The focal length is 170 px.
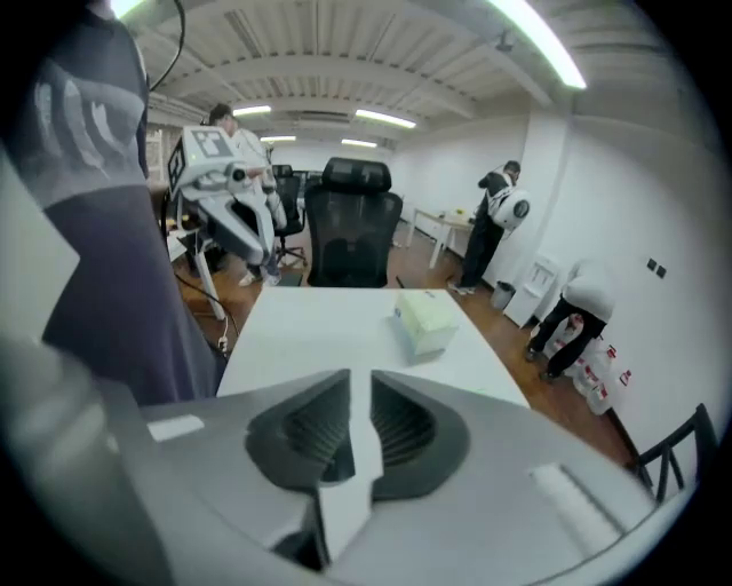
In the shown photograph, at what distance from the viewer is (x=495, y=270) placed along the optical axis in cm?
193.8

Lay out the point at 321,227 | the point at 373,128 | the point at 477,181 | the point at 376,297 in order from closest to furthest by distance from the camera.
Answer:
the point at 376,297 → the point at 321,227 → the point at 477,181 → the point at 373,128

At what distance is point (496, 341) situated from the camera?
1.359 m

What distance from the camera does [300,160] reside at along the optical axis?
12.677 ft

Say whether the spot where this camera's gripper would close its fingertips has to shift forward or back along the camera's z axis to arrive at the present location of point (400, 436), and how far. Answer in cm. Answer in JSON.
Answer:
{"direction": "back", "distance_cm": 3.1}

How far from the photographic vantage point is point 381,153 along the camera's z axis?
13.459 feet

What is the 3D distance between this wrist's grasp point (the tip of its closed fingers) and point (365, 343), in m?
0.265

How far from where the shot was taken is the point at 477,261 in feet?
5.499

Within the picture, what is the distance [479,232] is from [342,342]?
5.975 ft

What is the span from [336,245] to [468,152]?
2.940 meters

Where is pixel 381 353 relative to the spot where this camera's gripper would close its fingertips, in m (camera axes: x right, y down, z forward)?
(0.041, 0.083, 0.240)

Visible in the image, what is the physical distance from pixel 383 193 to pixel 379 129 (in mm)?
4390

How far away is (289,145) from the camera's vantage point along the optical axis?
359.8 cm

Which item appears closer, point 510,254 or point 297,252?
point 510,254

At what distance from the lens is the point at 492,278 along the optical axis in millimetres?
1992

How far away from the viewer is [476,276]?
178.5cm

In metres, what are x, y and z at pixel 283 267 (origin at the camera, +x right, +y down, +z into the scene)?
(-0.996, -0.252, 1.976)

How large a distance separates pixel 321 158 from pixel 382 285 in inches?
184.94

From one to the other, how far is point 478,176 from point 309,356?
3115 mm

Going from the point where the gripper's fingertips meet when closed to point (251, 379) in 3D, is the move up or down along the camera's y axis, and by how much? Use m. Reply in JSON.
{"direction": "down", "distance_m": 0.113}

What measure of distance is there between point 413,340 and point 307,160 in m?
5.269

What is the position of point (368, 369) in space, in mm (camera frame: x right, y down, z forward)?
(7, 156, 313)

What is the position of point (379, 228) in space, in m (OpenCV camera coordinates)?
(0.076, -0.321, 0.898)

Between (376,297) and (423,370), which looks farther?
(376,297)

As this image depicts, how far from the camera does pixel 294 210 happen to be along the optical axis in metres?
1.973

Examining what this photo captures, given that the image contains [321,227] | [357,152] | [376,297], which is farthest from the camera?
[357,152]
